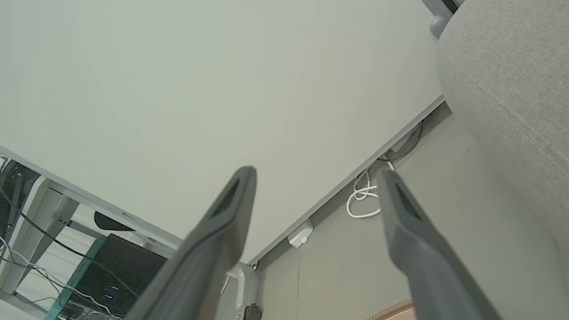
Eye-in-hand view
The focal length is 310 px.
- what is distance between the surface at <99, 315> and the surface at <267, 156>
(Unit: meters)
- 1.532 m
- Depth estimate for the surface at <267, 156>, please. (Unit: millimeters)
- 849 mm
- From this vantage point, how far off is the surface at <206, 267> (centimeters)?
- 7.3 cm
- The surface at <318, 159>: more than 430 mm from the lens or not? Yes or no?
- Yes
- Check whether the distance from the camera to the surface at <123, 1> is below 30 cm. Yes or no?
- No
